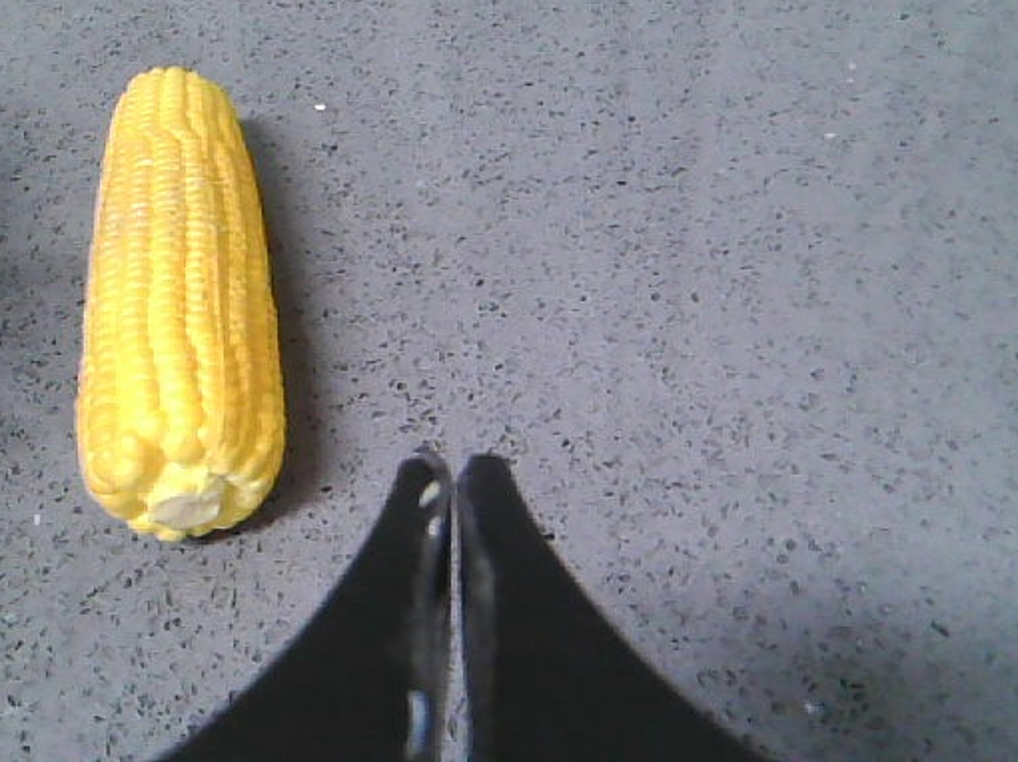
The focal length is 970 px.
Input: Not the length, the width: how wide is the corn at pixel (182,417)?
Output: 0.047m
